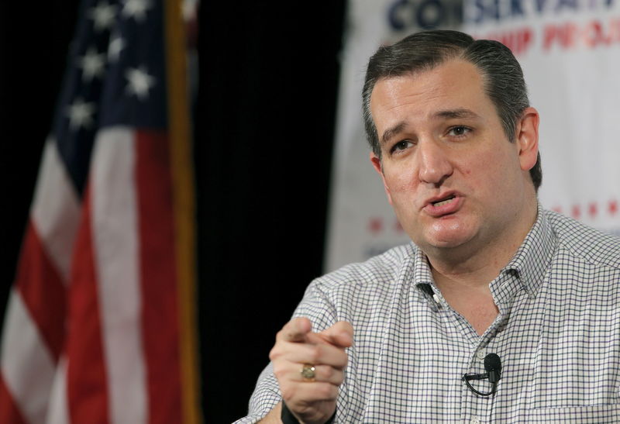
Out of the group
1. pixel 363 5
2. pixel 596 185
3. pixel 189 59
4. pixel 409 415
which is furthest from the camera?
pixel 189 59

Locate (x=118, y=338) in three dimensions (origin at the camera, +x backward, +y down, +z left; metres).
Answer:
(-6.30, 0.47, 0.71)

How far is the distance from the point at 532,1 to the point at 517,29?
0.09m

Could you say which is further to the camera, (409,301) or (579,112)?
(579,112)

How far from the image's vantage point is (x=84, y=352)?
627cm

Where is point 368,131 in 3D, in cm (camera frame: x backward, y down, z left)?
(-406, -19, -14)

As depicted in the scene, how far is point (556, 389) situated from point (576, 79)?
1857 mm

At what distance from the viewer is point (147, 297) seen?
6.41 metres

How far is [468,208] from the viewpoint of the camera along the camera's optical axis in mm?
3543

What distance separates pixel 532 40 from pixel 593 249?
150cm

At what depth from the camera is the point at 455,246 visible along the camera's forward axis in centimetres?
357

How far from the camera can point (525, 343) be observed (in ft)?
11.2

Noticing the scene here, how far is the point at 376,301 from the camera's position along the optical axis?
3.79 metres

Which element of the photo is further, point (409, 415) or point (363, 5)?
point (363, 5)

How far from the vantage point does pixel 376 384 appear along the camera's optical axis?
3496 millimetres

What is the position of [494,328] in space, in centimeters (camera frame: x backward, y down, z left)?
(-345, 24, -37)

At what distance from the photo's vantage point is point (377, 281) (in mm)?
3896

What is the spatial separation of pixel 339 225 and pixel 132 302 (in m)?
0.92

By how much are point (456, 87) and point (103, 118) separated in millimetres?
3186

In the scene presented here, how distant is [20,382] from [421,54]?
3320 mm

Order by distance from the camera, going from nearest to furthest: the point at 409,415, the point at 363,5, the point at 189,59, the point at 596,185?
1. the point at 409,415
2. the point at 596,185
3. the point at 363,5
4. the point at 189,59

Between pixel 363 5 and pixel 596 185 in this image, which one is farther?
pixel 363 5

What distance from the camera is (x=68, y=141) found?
269 inches
